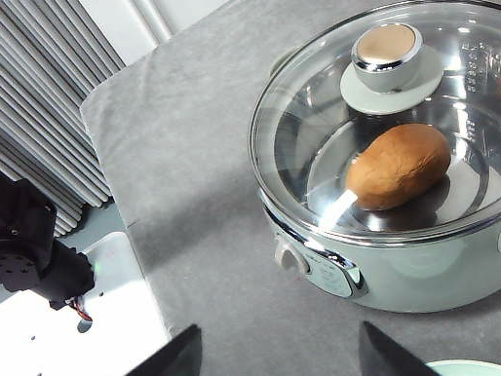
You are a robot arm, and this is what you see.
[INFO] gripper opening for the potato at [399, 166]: 61 mm.
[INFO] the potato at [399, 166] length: 87 mm.
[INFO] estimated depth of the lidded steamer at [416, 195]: 382 mm.
